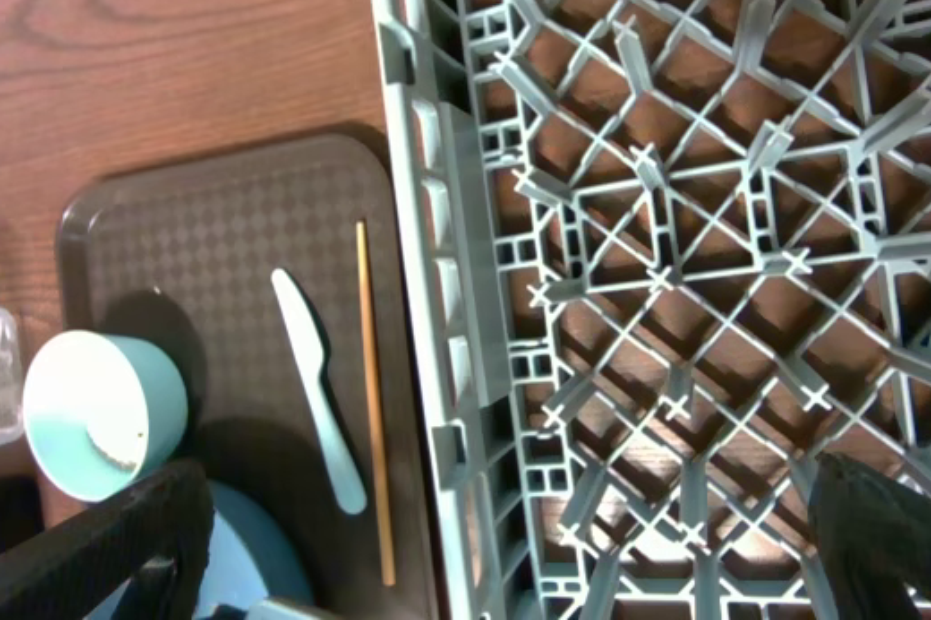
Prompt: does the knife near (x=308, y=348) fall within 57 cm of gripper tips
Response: yes

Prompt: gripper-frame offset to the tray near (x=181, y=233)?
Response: left 24.9 cm / down 6.5 cm / forward 33.3 cm

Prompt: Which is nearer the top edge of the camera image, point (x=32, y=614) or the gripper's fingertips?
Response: the gripper's fingertips

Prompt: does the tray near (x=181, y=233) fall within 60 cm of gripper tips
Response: yes

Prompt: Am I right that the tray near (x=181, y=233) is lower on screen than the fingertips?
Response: no

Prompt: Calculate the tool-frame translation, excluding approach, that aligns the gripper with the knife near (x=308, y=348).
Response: left 14.1 cm / down 12.4 cm

